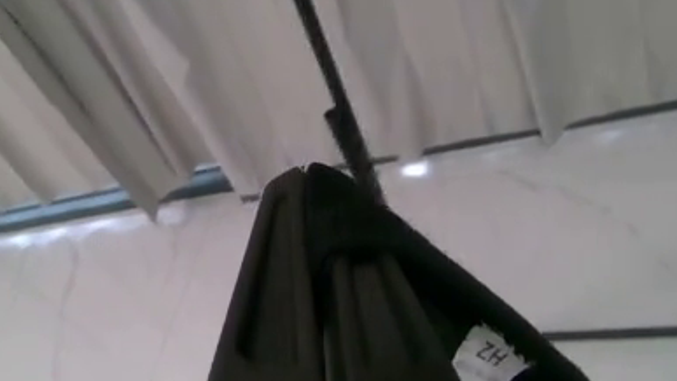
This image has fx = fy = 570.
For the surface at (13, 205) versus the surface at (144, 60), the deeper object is the surface at (13, 205).
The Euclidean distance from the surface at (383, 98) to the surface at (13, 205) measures 1.69 metres.
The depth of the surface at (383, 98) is 1.71 metres.
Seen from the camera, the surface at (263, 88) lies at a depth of 1.75 metres.
